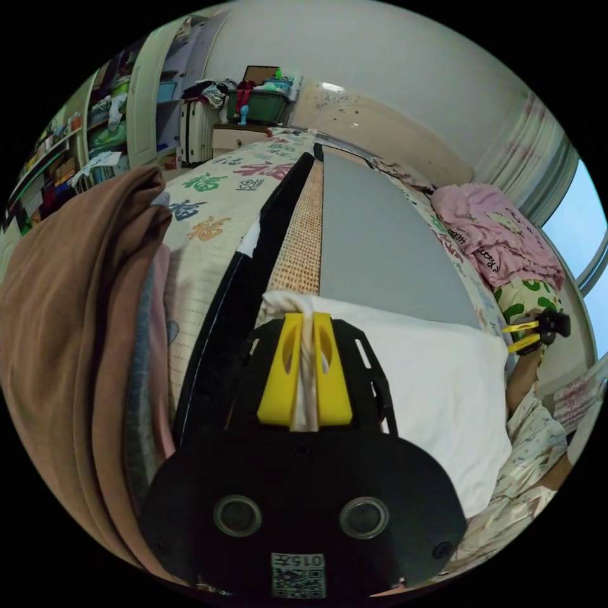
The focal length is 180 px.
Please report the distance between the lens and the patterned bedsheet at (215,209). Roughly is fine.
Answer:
35 cm
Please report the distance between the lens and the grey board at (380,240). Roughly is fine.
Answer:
44 cm
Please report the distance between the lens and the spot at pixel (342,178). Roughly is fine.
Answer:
68 cm
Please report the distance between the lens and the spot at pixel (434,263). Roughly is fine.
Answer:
48 cm
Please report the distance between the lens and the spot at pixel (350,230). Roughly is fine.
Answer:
42 cm
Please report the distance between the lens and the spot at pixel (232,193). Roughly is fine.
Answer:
40 cm
